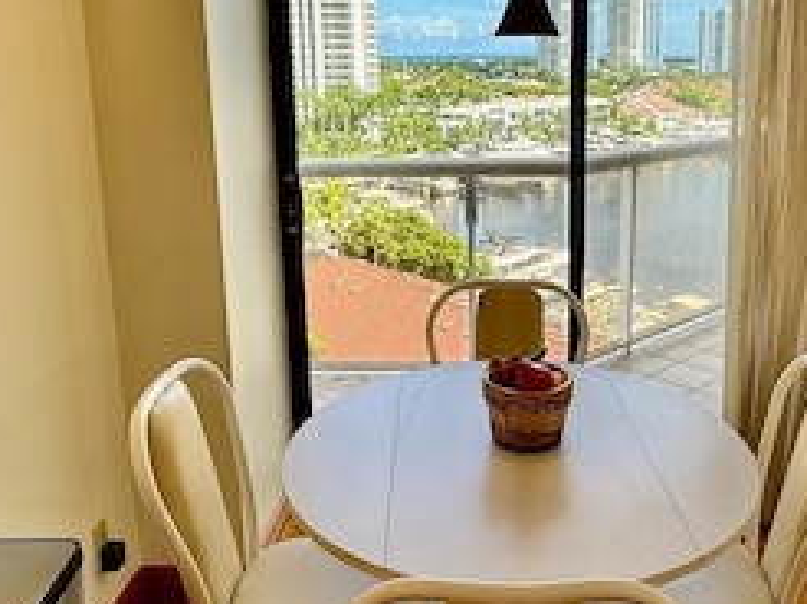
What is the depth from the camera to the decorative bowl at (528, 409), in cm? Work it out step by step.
Edge pixels: (482, 387), (575, 387)
Real size across the view ≈ 18.9 cm
Apparent size = 575 − 482 = 93 px
Focal length ≈ 880 px
Distance from the camera = focal length × real size ÷ apparent size = 880 × 18.9 ÷ 93 = 178.8 cm
